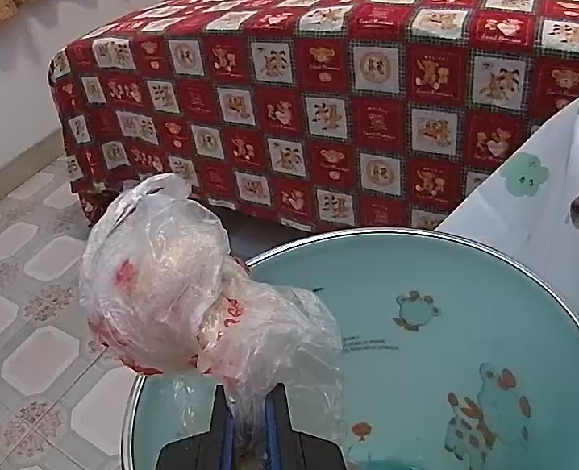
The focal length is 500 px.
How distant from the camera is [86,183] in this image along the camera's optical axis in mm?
1327

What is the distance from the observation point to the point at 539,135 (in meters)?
0.437

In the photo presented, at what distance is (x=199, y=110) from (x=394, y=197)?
43.5 cm

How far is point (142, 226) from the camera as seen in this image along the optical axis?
15.1 centimetres

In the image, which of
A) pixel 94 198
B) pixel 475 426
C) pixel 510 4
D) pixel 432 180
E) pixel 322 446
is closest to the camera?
pixel 322 446

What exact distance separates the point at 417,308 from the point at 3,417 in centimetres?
103.0

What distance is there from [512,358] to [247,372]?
199 millimetres

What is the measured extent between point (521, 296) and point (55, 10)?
221.7 centimetres

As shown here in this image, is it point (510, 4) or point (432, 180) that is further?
point (432, 180)

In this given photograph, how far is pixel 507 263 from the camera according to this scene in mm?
244

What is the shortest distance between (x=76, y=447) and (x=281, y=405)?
94.8 cm

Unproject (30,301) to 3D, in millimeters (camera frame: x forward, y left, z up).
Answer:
(1253, 725, -176)

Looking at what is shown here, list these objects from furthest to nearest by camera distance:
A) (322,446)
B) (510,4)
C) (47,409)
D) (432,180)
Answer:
(47,409)
(432,180)
(510,4)
(322,446)

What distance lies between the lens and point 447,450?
33.6 centimetres

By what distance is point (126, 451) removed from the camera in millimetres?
189

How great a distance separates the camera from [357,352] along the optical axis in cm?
32.5

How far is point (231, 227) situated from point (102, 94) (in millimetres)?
490

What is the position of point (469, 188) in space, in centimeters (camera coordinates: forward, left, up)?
(78.0, -29.6, 8.0)

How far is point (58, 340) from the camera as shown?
1.111 metres

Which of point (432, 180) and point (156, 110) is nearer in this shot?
point (432, 180)

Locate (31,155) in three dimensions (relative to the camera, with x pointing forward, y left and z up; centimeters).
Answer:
(192.7, 109.9, 36.1)

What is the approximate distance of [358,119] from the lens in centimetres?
82.3
